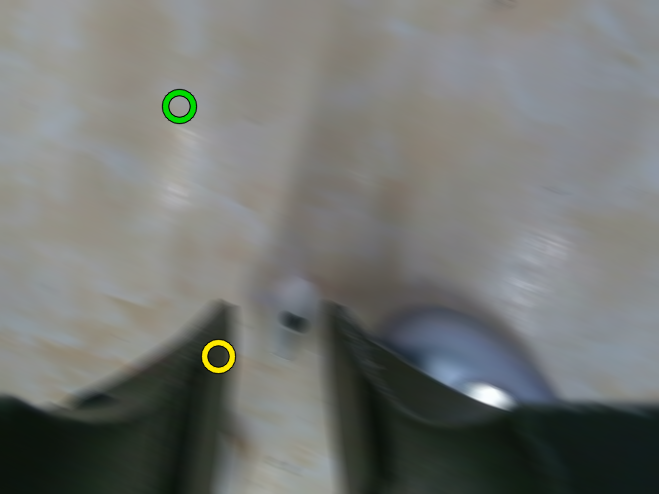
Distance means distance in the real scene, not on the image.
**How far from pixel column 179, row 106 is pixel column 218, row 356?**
Around 0.09 m

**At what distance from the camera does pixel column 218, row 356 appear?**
Around 0.10 m

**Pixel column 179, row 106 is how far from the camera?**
Around 0.15 m

